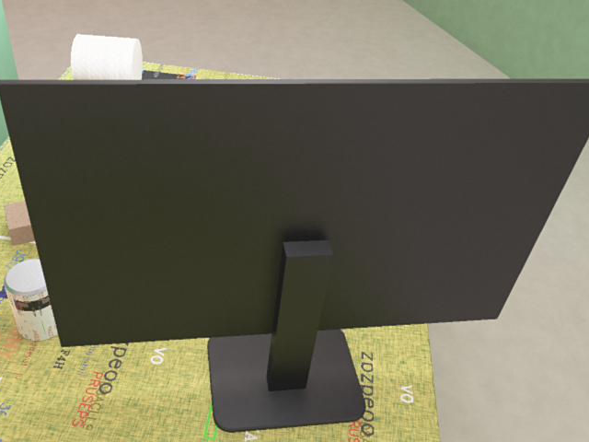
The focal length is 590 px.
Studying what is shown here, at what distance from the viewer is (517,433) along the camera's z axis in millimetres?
1640

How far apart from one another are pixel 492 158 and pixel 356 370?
0.401 metres

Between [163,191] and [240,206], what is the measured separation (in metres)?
0.087

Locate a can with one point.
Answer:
(30,301)

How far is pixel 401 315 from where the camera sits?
0.824m

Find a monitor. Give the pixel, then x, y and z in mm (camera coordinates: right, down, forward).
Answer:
[272,208], at (-24, -14, 656)

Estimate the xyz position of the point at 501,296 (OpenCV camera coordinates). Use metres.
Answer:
(0.287, 0.106, 0.836)

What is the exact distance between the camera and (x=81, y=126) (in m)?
0.546

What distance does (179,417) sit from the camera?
80.8cm

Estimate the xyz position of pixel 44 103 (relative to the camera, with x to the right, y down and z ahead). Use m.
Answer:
(-0.229, -0.107, 0.524)

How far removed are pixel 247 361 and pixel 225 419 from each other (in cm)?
10.1

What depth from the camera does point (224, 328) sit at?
77.7 cm

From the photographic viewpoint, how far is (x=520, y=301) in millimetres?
2029

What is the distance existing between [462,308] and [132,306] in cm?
45.4

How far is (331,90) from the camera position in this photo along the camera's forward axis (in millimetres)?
571

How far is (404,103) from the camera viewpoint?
1.957 ft

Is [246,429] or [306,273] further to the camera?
[246,429]

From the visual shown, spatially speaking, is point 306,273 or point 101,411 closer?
point 306,273
